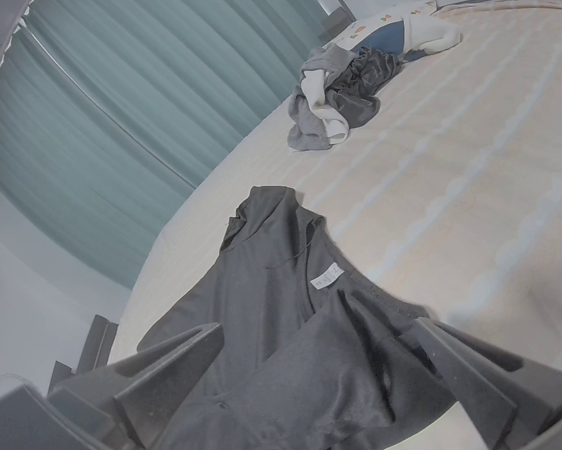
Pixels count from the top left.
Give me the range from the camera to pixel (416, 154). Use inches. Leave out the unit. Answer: 8.3
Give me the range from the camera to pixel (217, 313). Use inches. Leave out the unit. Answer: 12.4
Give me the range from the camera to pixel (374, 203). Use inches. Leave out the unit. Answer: 8.7
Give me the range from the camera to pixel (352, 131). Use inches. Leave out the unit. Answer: 13.8
